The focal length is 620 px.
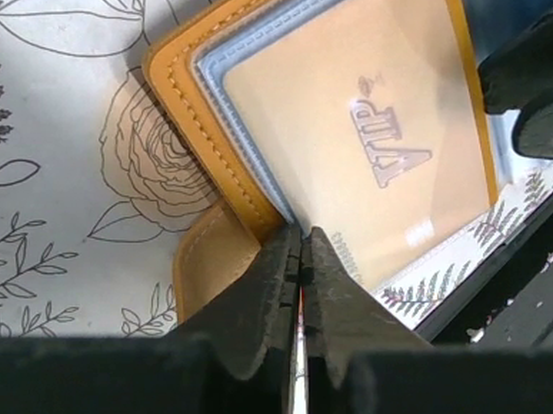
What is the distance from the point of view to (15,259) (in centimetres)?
11.8

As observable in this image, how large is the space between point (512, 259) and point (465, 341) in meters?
0.04

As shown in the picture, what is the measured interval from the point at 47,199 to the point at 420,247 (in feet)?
0.34

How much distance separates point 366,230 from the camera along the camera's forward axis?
0.16 metres

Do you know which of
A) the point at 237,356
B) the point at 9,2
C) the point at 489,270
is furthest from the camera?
the point at 489,270

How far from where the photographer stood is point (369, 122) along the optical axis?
14.2cm

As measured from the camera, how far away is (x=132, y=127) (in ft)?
0.40

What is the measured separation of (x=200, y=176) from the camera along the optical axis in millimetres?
135

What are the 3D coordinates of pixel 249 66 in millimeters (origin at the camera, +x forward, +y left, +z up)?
(121, 5, 28)

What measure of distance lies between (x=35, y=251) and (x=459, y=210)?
0.12 m

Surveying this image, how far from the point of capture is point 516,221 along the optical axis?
228mm

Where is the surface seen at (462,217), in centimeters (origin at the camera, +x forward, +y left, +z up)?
(17.9, -5.5, -0.3)

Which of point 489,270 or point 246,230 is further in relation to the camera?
point 489,270

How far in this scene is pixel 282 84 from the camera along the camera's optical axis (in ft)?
0.41

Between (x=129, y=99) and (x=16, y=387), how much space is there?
0.09 m

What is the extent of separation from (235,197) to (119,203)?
2.4 centimetres

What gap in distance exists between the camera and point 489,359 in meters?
0.03

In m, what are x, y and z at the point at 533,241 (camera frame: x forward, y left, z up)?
(0.252, -0.107, -0.015)

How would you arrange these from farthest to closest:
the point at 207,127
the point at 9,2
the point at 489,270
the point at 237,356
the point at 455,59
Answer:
the point at 489,270 > the point at 455,59 > the point at 207,127 > the point at 9,2 > the point at 237,356

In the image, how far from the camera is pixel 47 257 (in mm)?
122

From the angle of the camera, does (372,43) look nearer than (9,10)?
No

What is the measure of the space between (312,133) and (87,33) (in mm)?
51

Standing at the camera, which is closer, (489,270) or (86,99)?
(86,99)
